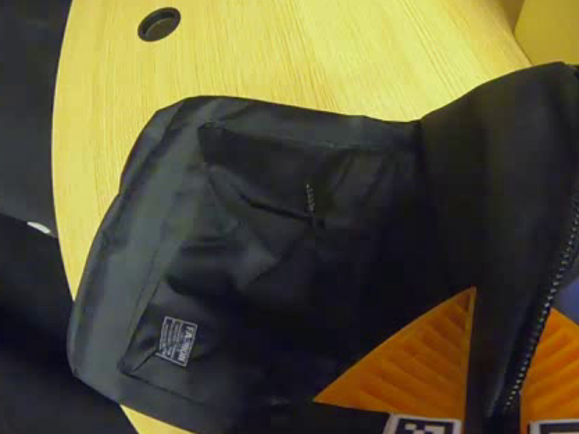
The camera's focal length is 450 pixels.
Query: is the surface at 574,411 more distant from the lens than the black schoolbag at 270,244
Return a boolean.
Result: false
Query: Taking 50 centimeters as the threshold, is the surface at 143,261 beyond it from the camera? Return a boolean.
Result: false
Query: What's the depth of the surface at 274,99 in this frame? Roughly is fine.
Result: 45 centimeters
Query: Not the pixel distance, the real one: how far is the surface at 220,143 from the black schoolbag at 270,244? Roughly is fine.
Result: 11 centimeters
Query: Which of these two is further from the camera: the surface at 111,85, the surface at 488,63?
Result: the surface at 111,85
Query: If I'm looking through this camera, how far away is the surface at 220,143? Roughly is fine.
Result: 39 centimeters
Query: Give me the depth of the surface at 538,368. Roughly is fine.
Result: 9 centimeters
Query: How far off is the surface at 538,368 from the surface at 274,99? Roughly is fine.
Result: 40 centimeters
